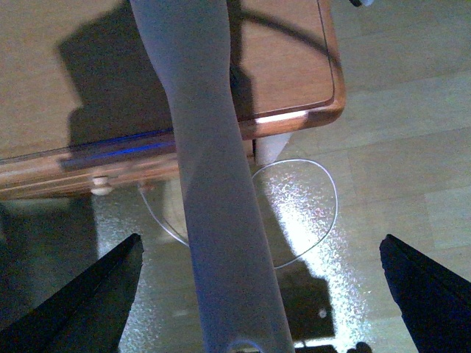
In the left-right direction, how far is the brush handle seen at (214, 184) from the fingers?
left 14 mm
